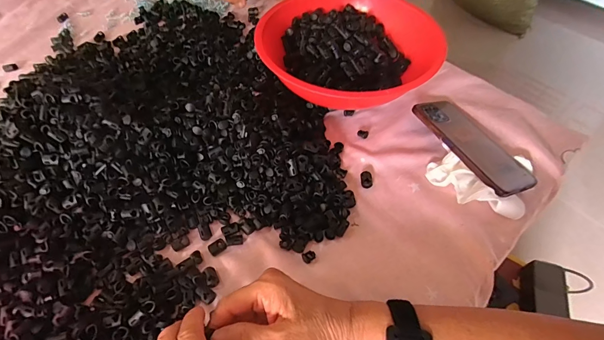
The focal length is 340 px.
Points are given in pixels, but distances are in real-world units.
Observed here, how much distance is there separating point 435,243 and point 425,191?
0.221ft

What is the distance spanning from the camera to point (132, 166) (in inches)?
15.08

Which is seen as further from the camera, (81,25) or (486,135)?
(81,25)

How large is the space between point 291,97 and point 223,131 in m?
0.120

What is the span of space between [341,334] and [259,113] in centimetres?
26.8

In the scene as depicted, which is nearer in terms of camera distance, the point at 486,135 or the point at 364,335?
the point at 364,335

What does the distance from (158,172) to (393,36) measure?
40.6cm

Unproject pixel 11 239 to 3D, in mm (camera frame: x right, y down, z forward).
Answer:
(-317, 75, 353)

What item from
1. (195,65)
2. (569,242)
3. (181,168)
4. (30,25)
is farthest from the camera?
(569,242)

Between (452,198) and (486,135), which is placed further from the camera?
(486,135)

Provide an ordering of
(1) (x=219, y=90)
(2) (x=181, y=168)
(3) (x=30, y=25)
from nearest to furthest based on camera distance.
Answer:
1. (2) (x=181, y=168)
2. (1) (x=219, y=90)
3. (3) (x=30, y=25)

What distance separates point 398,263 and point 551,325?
139 millimetres

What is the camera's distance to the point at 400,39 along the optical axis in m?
0.539

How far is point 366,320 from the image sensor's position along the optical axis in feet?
0.961

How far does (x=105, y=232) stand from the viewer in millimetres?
368

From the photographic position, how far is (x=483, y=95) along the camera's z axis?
1.790 ft

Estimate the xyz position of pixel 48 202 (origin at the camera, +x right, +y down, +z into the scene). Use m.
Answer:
(-0.278, 0.035, 0.358)

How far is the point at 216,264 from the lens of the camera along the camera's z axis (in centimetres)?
37.4

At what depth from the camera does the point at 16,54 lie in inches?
22.21

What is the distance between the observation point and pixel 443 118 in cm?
48.0

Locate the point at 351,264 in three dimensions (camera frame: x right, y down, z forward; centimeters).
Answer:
(5.3, 10.4, 38.2)

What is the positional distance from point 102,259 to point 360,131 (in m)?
0.356

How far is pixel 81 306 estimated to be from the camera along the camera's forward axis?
1.083 ft
